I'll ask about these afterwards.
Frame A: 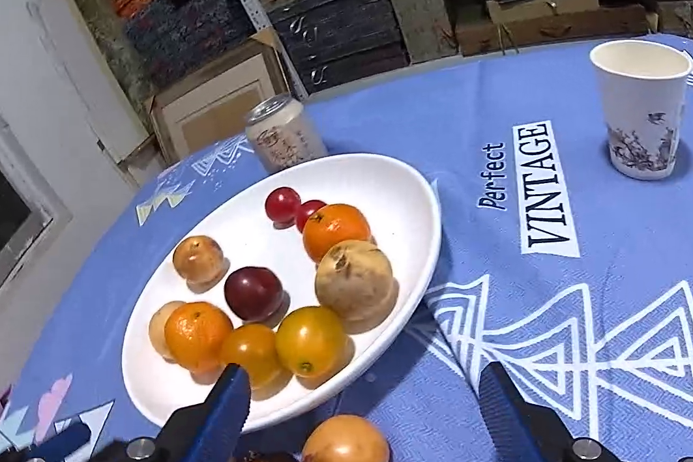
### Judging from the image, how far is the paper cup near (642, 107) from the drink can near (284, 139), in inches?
They're about 11.6 in apart.

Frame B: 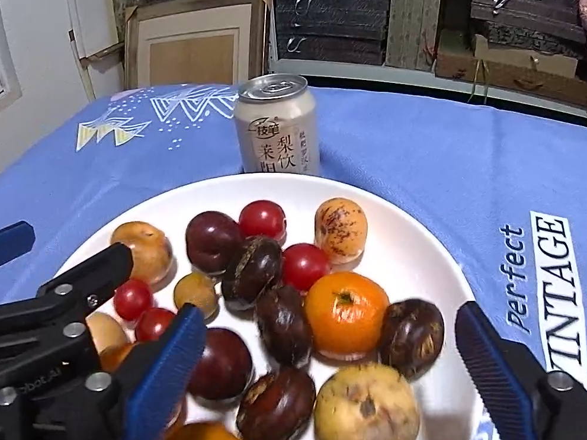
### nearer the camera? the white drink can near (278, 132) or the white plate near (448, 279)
The nearer one is the white plate.

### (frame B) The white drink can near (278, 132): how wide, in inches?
Just about 2.4 in.

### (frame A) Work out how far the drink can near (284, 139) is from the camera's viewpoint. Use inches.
It's roughly 13.8 in from the lens.

